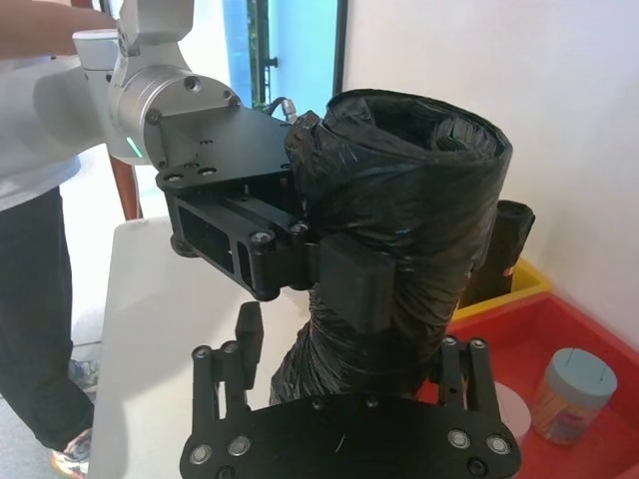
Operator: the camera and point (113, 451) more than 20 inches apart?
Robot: No.
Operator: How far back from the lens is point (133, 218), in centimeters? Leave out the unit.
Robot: 83
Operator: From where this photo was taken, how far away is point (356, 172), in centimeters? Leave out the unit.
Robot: 9
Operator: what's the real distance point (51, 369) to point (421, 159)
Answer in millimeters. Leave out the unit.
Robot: 1143
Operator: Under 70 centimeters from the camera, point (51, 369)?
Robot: No.
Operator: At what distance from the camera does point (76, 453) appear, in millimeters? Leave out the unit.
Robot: 1007
